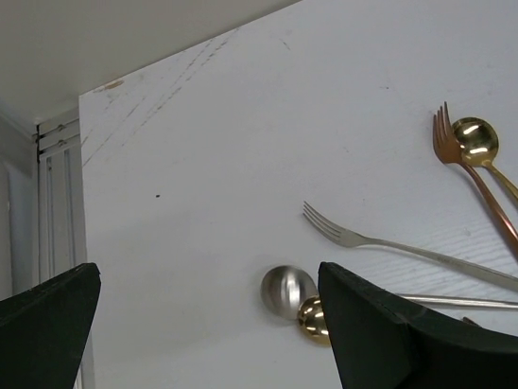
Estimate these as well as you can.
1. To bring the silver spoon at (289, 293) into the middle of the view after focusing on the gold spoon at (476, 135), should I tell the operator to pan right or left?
left
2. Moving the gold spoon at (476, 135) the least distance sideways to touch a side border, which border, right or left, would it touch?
right
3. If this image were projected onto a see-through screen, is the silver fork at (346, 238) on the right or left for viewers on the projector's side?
right
